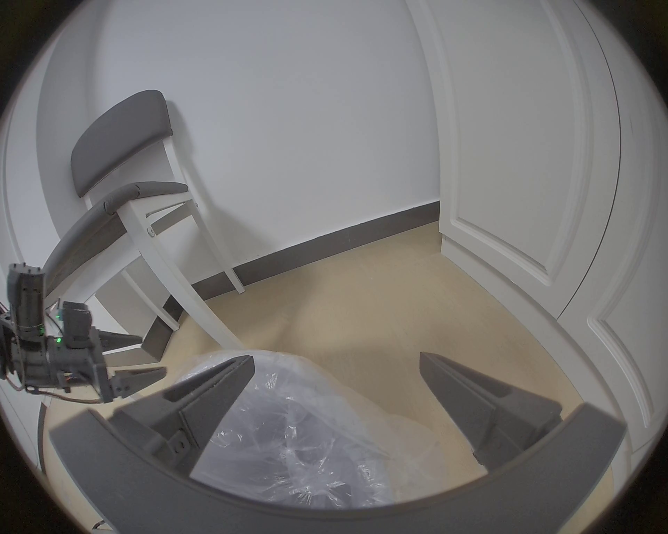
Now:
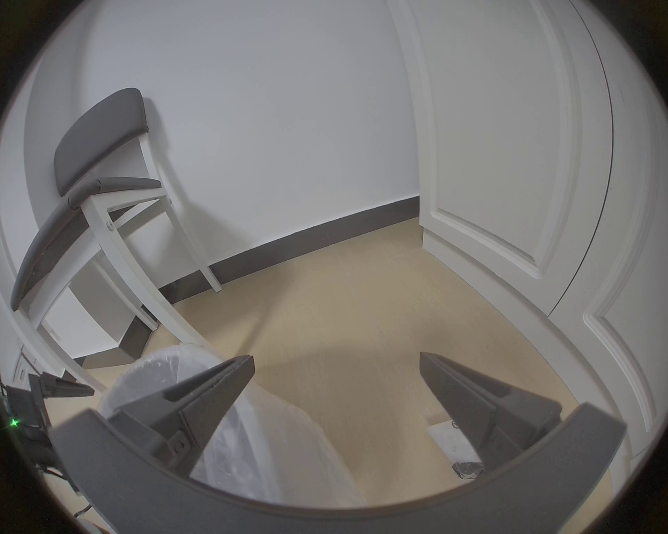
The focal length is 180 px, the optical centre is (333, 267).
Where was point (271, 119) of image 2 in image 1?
[296, 126]
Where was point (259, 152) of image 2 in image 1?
[285, 159]
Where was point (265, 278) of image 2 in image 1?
[288, 280]
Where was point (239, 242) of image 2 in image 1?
[263, 245]
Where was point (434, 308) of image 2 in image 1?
[453, 311]
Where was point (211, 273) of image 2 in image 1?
[234, 275]
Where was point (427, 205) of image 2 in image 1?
[447, 213]
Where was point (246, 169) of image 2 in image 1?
[272, 175]
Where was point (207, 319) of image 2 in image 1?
[233, 319]
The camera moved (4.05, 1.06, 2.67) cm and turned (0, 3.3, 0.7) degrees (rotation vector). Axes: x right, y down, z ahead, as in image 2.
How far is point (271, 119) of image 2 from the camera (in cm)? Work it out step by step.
Same point in image 1: (296, 126)
Lens distortion: too large to triangulate
Depth by eye ≈ 41.5 cm
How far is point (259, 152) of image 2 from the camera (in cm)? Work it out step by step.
Same point in image 1: (285, 159)
Lens distortion: too large to triangulate
Depth by eye ≈ 46.0 cm
